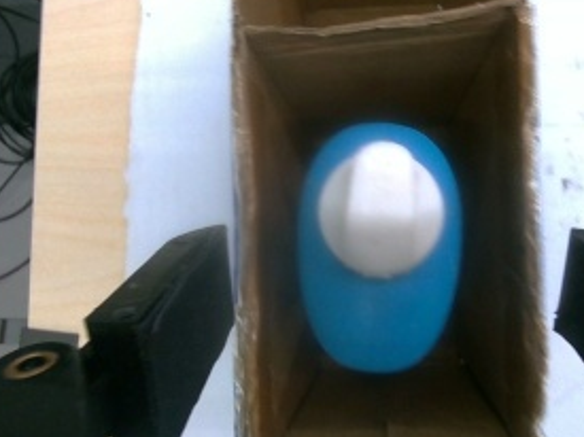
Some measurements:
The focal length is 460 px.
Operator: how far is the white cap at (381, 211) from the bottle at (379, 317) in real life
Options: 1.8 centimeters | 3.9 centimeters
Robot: 3.9 centimeters
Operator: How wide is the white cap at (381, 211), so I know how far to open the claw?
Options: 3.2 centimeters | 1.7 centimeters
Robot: 3.2 centimeters
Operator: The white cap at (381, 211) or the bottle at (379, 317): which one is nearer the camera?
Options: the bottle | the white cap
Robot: the white cap
